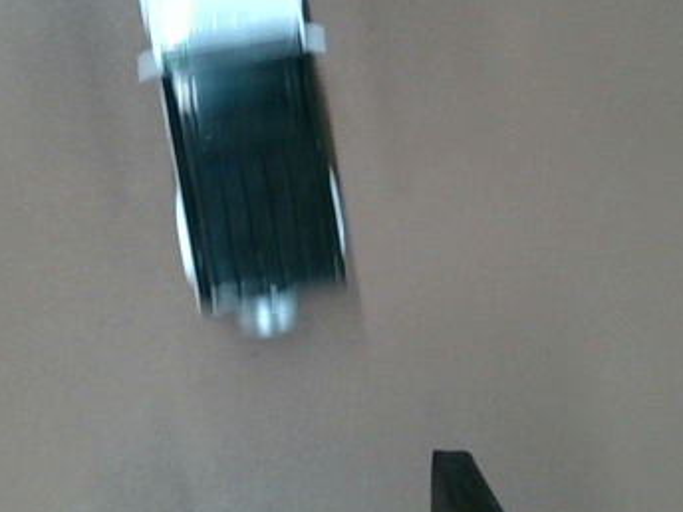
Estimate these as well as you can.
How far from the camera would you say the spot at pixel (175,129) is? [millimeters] The spot at pixel (175,129) sits about 220 mm away.
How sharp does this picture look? It's rather blurry, with soft edges on the toy vehicle.
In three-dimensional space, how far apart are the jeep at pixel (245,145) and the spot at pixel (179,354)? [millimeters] It's about 84 mm.
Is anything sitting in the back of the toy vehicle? No, it looks empty.
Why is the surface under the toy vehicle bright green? It isn't green; it's a dull brown.
